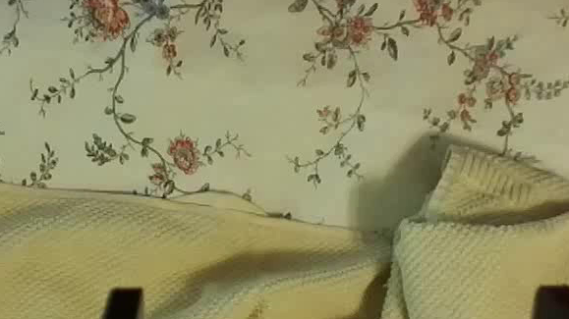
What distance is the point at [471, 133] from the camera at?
about 537 millimetres

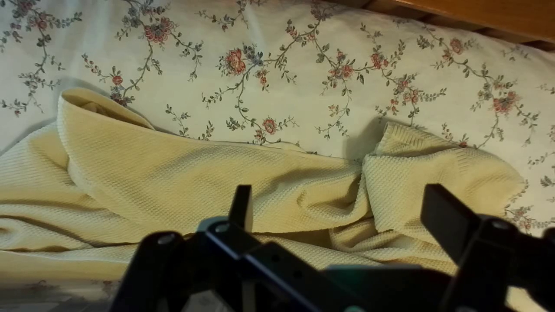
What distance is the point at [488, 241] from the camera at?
about 102 millimetres

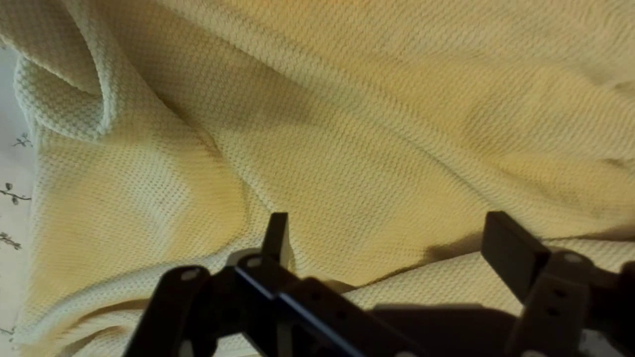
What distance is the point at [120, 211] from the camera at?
about 301 millimetres

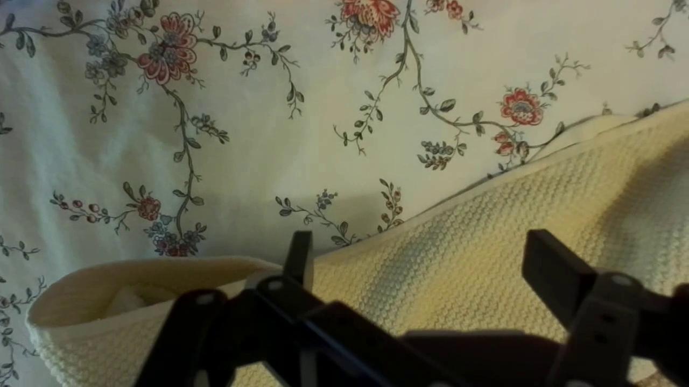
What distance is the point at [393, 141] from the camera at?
about 246 millimetres

